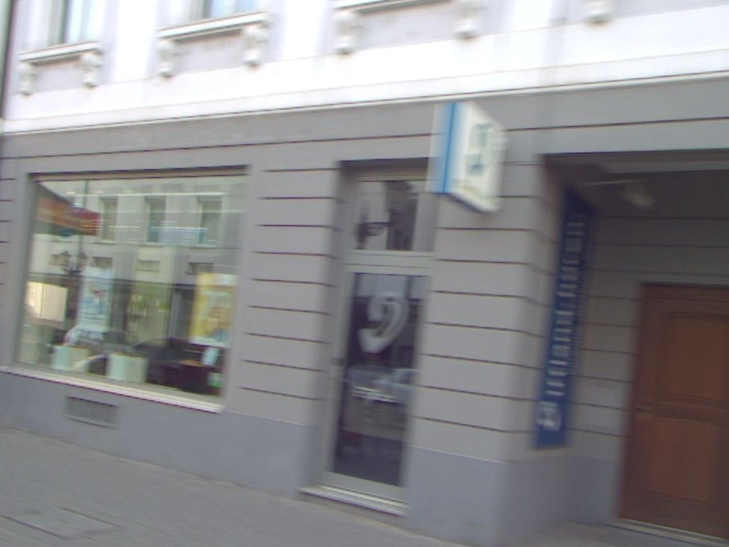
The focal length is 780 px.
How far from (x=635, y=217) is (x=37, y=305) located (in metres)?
7.92

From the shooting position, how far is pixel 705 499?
754 centimetres

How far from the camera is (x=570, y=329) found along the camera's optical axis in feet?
25.5

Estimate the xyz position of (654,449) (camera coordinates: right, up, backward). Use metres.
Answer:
(3.04, -1.77, -7.90)

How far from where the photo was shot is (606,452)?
796 centimetres

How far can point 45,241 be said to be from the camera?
11003 mm

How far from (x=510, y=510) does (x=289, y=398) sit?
2.55 metres

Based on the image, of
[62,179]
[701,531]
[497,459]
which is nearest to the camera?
[497,459]

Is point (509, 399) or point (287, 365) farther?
point (287, 365)

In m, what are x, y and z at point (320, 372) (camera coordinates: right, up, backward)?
(-0.44, -0.97, -7.80)

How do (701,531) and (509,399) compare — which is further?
(701,531)

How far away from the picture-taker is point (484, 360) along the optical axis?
6716 mm

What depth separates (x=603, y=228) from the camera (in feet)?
27.2

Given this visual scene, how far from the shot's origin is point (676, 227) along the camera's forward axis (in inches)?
313

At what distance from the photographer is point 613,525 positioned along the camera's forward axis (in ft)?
25.4

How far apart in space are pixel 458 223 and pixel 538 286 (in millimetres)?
900

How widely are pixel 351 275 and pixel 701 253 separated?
138 inches

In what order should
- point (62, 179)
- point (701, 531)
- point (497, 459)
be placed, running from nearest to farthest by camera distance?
point (497, 459), point (701, 531), point (62, 179)

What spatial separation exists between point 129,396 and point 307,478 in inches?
104

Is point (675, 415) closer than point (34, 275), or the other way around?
point (675, 415)

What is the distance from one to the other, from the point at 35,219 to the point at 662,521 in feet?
28.7

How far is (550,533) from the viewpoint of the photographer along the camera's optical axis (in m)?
7.41

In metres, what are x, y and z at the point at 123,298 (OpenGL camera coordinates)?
(-3.79, -0.40, -12.32)
